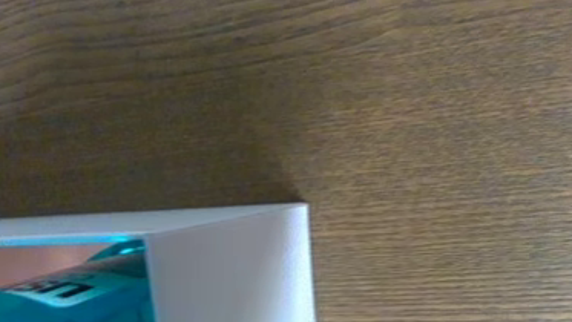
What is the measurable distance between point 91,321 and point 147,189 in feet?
0.383

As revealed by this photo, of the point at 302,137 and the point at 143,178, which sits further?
the point at 143,178

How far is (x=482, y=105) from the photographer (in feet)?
0.526

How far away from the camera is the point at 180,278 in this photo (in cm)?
10.2

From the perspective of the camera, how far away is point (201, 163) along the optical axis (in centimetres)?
19.8

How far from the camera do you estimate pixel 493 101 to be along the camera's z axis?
0.159m

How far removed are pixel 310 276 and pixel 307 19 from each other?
0.094m

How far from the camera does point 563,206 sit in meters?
0.151

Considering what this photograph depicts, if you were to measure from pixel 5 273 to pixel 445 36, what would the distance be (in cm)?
21.8

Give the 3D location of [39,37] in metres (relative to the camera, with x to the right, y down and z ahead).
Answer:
(-0.108, -0.054, 0.229)

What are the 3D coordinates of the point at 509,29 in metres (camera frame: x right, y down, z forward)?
(0.072, -0.042, 0.158)

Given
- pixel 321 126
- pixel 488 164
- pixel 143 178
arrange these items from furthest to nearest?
pixel 143 178, pixel 321 126, pixel 488 164

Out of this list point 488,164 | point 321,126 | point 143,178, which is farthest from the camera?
point 143,178

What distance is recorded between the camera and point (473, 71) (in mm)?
162

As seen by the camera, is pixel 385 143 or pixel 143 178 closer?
pixel 385 143

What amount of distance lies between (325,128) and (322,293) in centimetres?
6.0

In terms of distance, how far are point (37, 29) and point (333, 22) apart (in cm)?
13.5

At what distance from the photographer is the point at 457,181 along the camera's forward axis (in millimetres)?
163

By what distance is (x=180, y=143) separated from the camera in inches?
7.94

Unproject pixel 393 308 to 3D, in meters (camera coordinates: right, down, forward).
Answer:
(0.038, 0.052, 0.170)

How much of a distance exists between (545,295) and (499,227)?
1.02 inches

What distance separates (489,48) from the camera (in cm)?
16.0

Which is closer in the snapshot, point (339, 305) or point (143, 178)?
point (339, 305)
